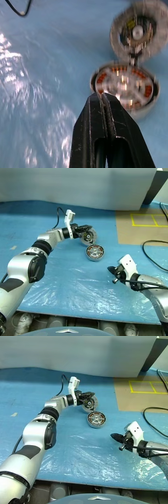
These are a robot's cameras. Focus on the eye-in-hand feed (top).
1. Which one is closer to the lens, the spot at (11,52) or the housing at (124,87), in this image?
The housing at (124,87).
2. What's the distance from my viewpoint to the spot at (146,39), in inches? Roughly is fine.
Approximately 8 in.
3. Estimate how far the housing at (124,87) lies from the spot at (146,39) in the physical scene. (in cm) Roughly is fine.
Approximately 8 cm.
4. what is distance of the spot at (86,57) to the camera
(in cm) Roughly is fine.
Approximately 27 cm.
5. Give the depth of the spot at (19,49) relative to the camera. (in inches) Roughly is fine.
Approximately 12 in.
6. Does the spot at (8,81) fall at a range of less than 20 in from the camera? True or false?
True.
